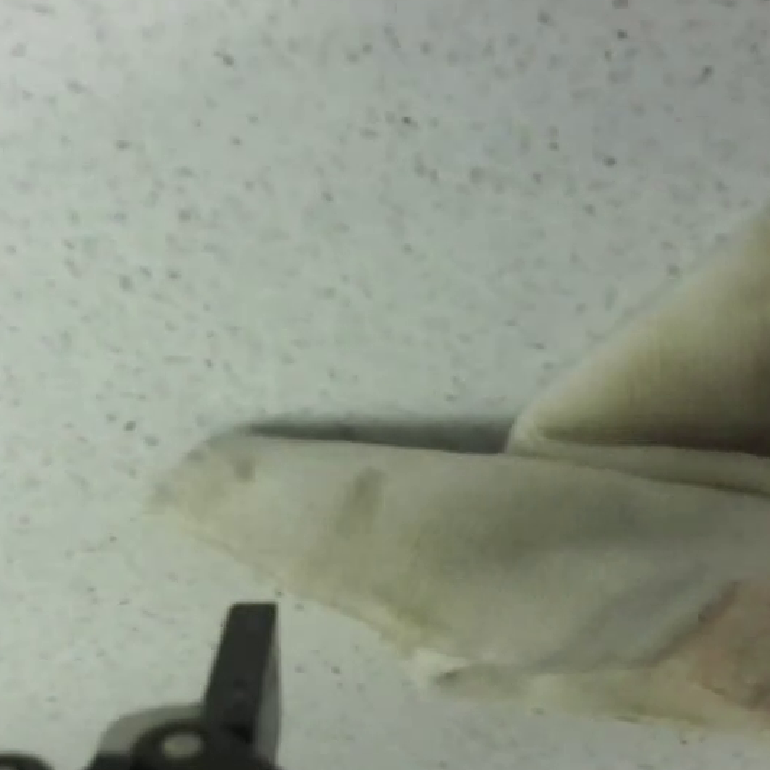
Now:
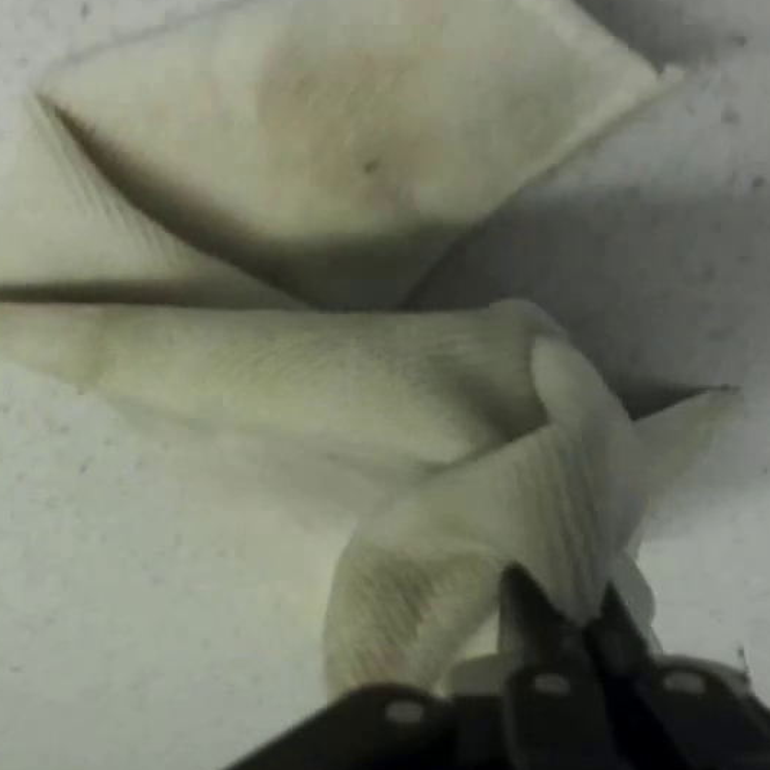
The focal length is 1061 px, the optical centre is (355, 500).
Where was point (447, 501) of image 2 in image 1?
moved
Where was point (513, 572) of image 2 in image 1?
on the gripper
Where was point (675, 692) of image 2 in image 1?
on the gripper
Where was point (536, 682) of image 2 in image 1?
on the gripper
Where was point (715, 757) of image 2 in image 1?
on the gripper
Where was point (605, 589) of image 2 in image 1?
on the gripper
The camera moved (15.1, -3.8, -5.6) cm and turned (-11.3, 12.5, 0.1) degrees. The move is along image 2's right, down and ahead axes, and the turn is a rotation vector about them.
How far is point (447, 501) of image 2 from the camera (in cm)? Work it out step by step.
In image 1: it moved, so can't triangulate
Depth by eye ≈ 17.9 cm
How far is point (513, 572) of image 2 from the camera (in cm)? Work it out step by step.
In image 1: it moves with the camera, so can't triangulate
Depth by eye ≈ 16.4 cm
